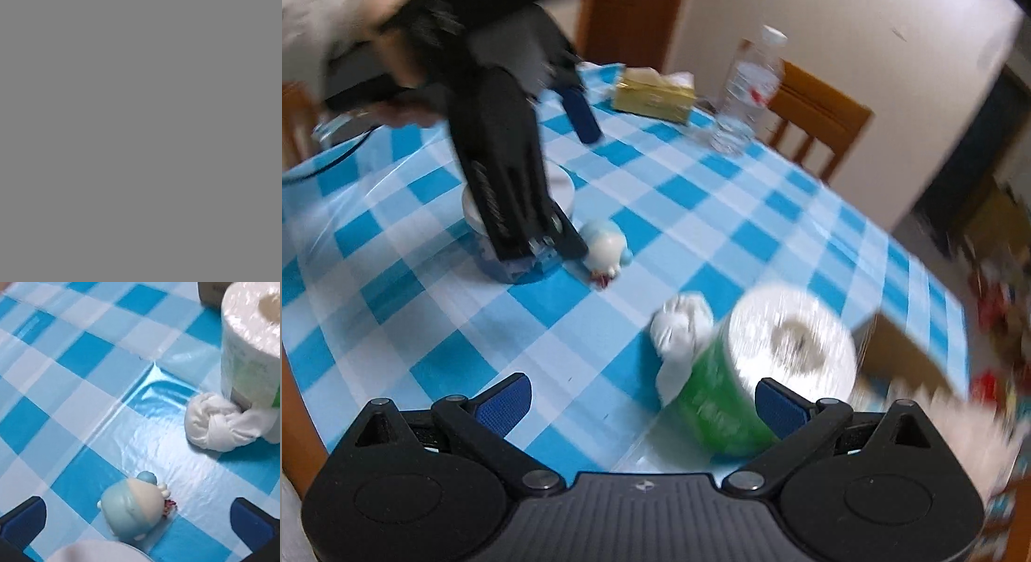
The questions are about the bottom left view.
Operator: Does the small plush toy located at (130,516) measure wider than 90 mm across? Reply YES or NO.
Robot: NO
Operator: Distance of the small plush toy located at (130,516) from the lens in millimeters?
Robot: approximately 207 mm
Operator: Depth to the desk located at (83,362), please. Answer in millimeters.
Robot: approximately 330 mm
